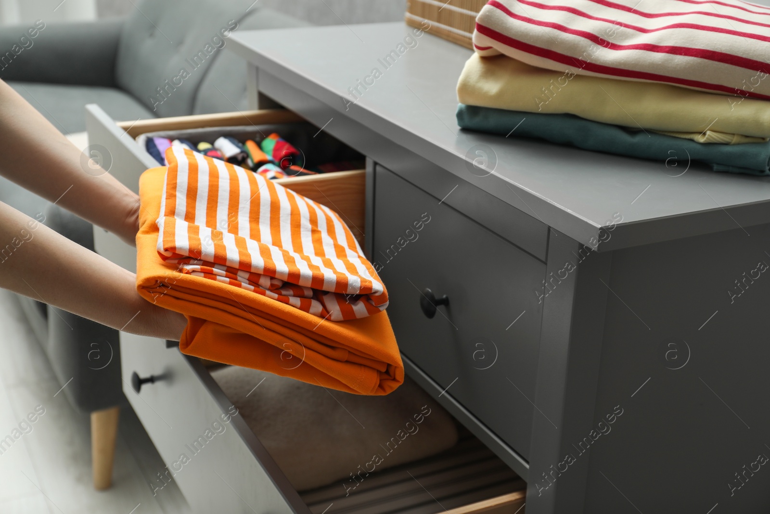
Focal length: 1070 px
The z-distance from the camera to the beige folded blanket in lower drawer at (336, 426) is 1.358m.
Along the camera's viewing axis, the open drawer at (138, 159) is 1.282m out.
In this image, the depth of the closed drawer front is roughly 1.124m.
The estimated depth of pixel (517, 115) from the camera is 1.102m.
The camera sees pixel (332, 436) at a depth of 1.338m.
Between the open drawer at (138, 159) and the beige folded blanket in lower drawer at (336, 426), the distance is 0.411m.
